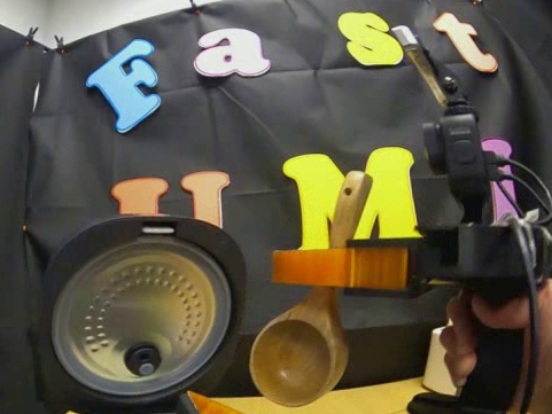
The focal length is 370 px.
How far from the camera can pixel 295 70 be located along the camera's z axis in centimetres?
93.6

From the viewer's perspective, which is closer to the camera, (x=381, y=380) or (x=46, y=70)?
(x=381, y=380)

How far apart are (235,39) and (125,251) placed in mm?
900

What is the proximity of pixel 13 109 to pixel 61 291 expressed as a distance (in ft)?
3.014

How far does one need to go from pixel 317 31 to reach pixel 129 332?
994 mm

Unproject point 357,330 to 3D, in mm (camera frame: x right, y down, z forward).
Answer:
(214, 301, 804)

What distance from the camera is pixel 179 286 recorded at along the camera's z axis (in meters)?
0.346

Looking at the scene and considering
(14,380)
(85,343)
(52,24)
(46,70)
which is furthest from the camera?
(52,24)

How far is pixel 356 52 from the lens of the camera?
0.928 meters

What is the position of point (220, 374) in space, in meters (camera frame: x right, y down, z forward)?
(-0.048, 0.215, 0.381)

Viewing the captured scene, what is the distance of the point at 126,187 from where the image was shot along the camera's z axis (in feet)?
2.959

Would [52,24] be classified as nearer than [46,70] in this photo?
No

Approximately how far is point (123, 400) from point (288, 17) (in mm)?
1111

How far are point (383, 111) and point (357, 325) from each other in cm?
56.5

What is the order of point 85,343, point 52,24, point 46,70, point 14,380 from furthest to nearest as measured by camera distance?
point 52,24 → point 46,70 → point 14,380 → point 85,343

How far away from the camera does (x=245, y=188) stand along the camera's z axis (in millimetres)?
886

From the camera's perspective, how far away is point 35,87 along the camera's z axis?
0.944 metres

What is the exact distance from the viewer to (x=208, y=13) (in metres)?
1.014

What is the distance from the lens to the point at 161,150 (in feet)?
3.037

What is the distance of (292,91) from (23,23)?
1.368 m

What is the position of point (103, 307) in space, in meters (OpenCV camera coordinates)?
(-0.156, 0.109, 0.300)

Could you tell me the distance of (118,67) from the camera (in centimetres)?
97.6

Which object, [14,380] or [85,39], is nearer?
[14,380]
